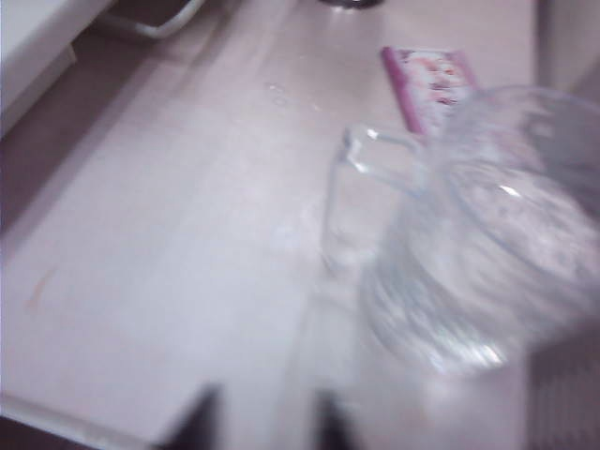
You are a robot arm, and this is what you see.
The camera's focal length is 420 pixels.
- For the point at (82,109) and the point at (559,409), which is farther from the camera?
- The point at (82,109), by depth.
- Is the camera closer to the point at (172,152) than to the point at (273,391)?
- no
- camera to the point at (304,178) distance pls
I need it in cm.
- Its depth is about 23 centimetres.
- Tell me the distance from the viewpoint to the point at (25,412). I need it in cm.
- It's roughly 15 centimetres from the lens.
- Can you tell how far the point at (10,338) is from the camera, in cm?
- That's 17 centimetres.
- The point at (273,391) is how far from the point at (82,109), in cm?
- I'd say 18 centimetres.
